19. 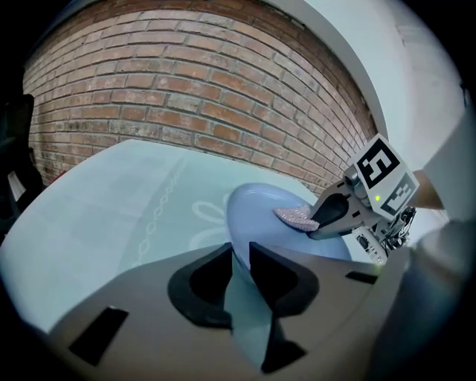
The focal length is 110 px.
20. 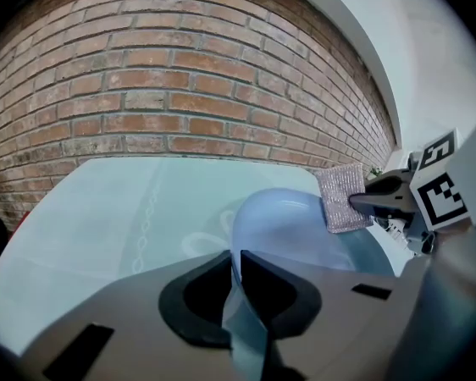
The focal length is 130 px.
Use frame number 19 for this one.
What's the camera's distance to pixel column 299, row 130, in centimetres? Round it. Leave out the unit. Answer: 44
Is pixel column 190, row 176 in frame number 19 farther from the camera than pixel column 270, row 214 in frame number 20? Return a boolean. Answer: True
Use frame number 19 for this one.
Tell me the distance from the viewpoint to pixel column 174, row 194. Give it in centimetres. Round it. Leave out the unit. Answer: 17
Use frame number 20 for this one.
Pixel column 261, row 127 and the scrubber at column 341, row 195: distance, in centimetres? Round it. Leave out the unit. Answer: 32
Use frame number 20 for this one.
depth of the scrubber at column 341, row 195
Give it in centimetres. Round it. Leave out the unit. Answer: 19
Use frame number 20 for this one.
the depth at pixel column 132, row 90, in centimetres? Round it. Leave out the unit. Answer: 21
